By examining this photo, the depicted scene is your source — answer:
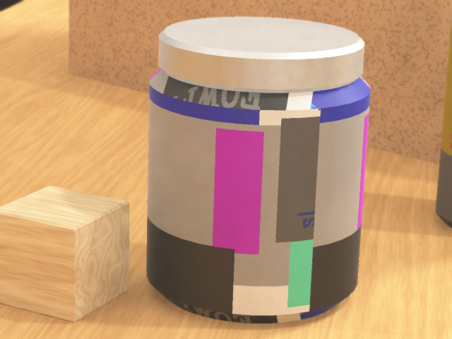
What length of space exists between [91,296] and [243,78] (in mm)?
105

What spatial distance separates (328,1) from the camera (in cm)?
73.5

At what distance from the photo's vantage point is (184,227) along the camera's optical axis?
47.8 centimetres

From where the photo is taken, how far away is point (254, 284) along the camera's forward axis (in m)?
0.47

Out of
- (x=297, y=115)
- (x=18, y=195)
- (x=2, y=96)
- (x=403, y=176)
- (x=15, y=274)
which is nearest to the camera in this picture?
(x=297, y=115)

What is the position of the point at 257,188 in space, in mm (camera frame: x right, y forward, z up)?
(12, 464, -7)

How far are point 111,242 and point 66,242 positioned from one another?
0.03 meters

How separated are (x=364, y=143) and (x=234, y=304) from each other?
0.08 metres

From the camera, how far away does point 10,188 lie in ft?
2.10

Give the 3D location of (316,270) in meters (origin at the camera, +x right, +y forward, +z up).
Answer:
(0.034, 0.480, -0.038)

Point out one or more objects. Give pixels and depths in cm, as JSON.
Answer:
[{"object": "jar", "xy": [256, 167], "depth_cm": 46.1}]

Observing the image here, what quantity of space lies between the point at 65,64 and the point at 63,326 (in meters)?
0.48

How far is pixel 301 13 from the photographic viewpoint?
75.0 cm

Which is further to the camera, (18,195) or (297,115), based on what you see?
(18,195)

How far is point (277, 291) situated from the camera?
0.48m

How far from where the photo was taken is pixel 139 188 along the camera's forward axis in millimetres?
646

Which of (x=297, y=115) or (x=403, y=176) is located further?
(x=403, y=176)

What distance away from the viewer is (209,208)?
1.542 feet
